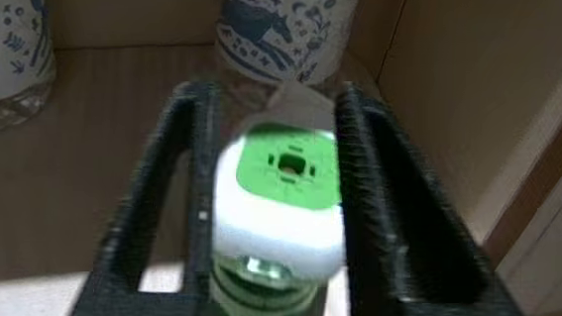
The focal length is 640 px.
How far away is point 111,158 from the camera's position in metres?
0.314

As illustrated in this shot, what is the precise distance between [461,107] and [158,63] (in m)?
0.166

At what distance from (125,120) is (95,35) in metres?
0.060

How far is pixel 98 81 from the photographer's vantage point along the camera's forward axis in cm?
34.8

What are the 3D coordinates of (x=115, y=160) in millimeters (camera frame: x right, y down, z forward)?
(-82, 1, 313)

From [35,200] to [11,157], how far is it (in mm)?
31

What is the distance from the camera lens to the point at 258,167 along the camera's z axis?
22.3 centimetres

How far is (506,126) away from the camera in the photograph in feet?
0.896

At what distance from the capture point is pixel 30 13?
28.1 centimetres

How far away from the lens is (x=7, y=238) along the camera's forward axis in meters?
0.274

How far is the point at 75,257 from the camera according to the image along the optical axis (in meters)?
0.270

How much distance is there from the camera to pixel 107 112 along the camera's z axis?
1.097 ft

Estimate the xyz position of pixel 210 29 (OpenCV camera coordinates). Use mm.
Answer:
(-42, -75, 371)

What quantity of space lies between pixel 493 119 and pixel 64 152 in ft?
0.653

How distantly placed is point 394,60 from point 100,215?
7.25 inches

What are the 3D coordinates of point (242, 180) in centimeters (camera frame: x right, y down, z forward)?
(-1.4, 0.7, 21.8)

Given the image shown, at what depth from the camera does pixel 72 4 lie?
1.103ft
